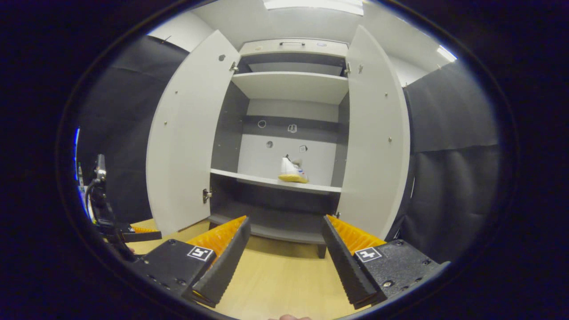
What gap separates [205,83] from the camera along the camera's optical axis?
1.120 feet

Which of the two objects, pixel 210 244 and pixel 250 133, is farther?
pixel 250 133

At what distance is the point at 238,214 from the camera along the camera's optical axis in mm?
541

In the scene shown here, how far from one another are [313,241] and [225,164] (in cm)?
50.1

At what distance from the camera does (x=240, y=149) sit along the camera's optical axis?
28.80 inches

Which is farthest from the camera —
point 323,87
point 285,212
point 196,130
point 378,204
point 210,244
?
point 285,212

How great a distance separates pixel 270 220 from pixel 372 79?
62.3 centimetres

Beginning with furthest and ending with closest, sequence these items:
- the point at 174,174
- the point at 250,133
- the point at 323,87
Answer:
1. the point at 250,133
2. the point at 323,87
3. the point at 174,174

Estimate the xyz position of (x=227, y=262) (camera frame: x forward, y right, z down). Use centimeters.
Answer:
(6.9, -4.1, 7.8)

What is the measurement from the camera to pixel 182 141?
31.9 cm

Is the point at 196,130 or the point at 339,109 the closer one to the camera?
the point at 196,130

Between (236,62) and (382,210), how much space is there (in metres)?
0.774

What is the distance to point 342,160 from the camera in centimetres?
52.7

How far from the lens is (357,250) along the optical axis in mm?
75

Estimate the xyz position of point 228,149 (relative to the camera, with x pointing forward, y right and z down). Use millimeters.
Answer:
(610, -262, -75)

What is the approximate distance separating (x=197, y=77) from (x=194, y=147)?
0.261 meters

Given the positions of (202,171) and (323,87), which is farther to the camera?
(323,87)

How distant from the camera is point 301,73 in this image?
446 mm

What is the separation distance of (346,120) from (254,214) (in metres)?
0.580

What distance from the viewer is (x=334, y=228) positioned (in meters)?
0.114

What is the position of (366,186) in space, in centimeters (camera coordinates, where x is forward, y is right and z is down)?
(25.0, 16.3, 5.3)

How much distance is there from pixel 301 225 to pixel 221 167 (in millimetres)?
424

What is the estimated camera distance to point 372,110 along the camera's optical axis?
0.799 ft
